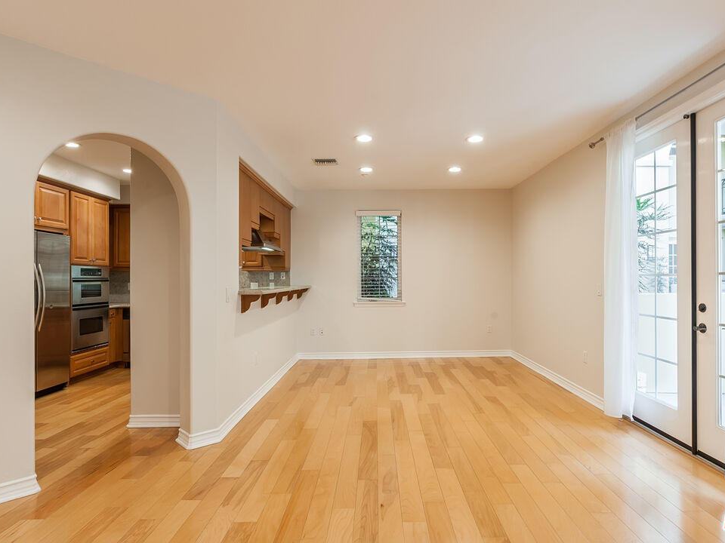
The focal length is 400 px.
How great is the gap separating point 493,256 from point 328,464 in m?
4.48

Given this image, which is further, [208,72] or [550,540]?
[208,72]

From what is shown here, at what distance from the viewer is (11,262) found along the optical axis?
7.57ft

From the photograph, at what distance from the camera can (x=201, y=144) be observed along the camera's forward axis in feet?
10.0

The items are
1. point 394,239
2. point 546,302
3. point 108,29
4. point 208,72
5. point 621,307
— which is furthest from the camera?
point 394,239

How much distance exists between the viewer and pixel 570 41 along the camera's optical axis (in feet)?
7.41

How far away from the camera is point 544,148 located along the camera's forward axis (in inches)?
167

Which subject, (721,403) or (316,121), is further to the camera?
(316,121)

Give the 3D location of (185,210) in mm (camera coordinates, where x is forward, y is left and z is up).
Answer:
(3033, 1332, 459)

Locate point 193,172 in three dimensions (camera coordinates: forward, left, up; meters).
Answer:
(3.03, 1.27, 0.75)

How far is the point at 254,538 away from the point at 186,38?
8.82 feet

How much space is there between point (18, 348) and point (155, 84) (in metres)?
1.91

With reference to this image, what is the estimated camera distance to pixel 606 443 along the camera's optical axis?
2903 mm

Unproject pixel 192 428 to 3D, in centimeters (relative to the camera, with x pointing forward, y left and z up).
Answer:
(298, 126, -117)

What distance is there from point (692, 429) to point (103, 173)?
677 cm

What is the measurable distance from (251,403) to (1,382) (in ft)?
6.70

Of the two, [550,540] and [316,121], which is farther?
[316,121]

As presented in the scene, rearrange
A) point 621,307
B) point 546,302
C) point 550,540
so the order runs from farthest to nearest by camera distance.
1. point 546,302
2. point 621,307
3. point 550,540

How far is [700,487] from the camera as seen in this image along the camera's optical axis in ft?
7.33

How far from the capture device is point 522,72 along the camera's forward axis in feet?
8.63

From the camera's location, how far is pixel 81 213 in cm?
504

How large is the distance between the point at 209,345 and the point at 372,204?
3.80 m

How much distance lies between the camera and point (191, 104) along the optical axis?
9.91ft
